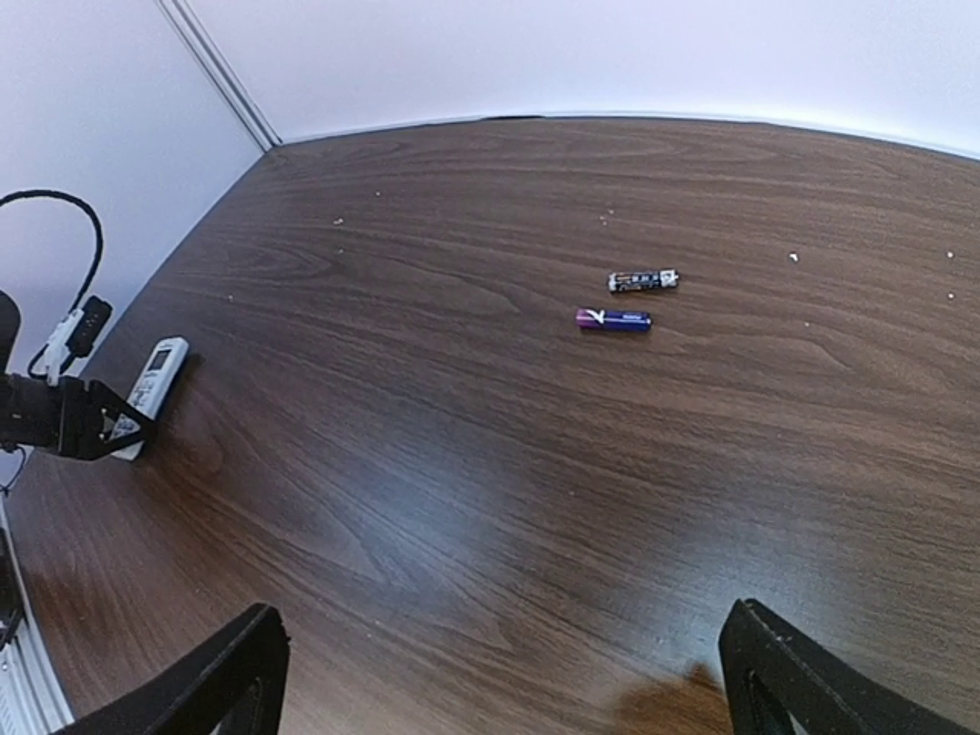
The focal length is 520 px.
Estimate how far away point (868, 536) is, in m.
0.183
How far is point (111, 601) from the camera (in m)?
0.313
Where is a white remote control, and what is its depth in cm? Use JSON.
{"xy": [155, 382], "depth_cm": 42.4}
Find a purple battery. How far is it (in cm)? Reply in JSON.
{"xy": [587, 317], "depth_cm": 30.2}
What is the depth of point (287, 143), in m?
0.786
